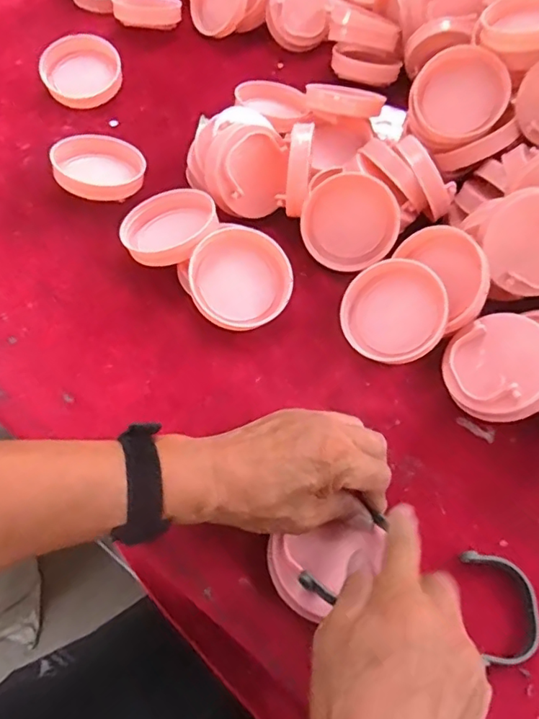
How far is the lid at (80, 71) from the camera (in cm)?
63.7
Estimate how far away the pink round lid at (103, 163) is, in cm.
56.3
